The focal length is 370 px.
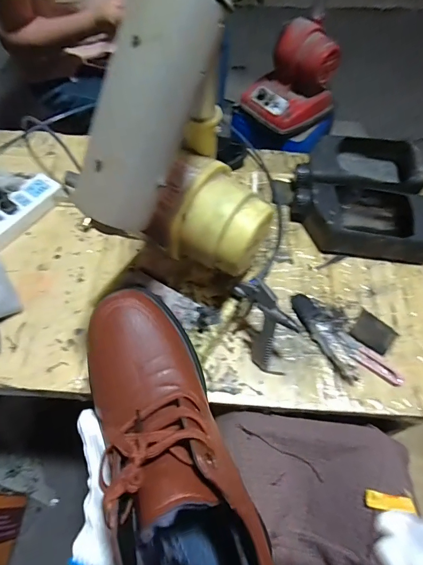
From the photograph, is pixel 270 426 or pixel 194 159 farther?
pixel 270 426

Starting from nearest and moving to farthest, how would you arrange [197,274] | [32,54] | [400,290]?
[197,274]
[400,290]
[32,54]

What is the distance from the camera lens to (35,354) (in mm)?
516

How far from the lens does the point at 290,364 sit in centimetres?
52.1

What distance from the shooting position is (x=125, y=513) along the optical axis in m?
0.231

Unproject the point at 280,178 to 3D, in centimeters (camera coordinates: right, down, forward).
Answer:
(12.9, -19.5, 70.5)

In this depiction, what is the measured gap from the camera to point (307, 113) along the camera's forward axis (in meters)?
0.989

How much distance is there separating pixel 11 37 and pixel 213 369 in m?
0.873

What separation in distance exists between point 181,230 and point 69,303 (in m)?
0.250

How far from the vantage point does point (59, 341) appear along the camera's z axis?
0.525 m

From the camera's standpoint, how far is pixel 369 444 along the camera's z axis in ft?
1.527

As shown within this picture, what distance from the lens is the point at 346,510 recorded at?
425 millimetres

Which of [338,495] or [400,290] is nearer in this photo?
[338,495]

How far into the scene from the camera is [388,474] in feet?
1.443

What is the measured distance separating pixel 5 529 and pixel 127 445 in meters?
0.751

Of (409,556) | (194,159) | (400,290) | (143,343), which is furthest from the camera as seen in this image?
(400,290)

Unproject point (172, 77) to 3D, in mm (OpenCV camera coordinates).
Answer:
(-25, -134, 245)

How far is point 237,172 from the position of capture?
27.68 inches

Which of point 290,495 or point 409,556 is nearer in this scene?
point 409,556

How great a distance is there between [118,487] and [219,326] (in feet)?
0.899

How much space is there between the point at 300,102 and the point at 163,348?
86.9 cm

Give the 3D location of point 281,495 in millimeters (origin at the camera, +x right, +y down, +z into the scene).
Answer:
(83, 253, 445)

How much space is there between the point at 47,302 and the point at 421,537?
1.676 feet
